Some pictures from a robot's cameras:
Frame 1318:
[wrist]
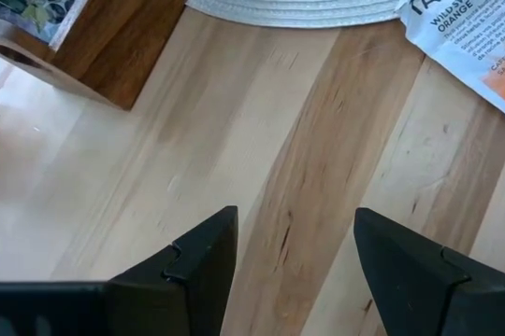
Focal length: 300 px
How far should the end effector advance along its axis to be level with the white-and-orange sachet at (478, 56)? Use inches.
Approximately 1.7 inches
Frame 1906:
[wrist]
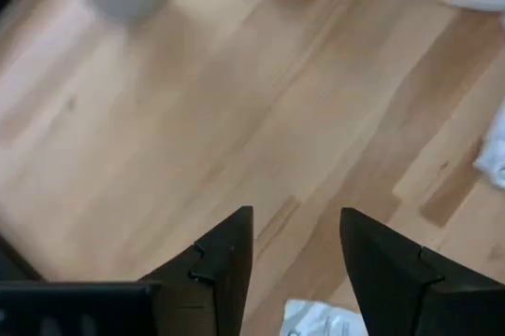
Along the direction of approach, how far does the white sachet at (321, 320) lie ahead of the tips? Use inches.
Approximately 2.7 inches
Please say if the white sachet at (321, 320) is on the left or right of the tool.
Right
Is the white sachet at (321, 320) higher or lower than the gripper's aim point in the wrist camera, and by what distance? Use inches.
4.7 inches down
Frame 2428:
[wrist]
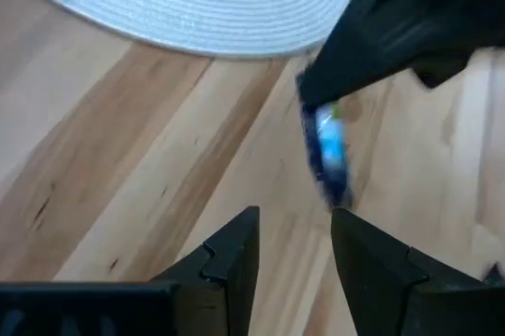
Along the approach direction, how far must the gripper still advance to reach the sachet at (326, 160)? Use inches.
Approximately 1.1 inches
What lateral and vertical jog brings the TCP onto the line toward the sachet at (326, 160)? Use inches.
0.5 inches to the right / 0.6 inches up
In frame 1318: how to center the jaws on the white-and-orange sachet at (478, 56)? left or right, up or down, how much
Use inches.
3.1 inches to the right / 2.3 inches up
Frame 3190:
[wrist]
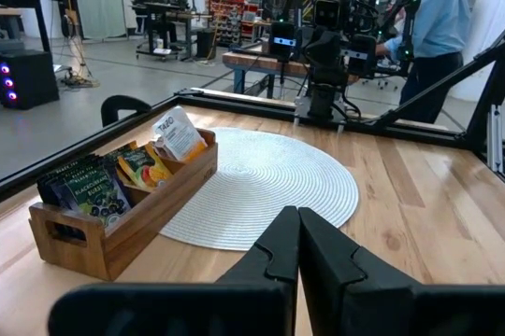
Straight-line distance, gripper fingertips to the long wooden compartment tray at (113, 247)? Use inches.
Approximately 9.4 inches
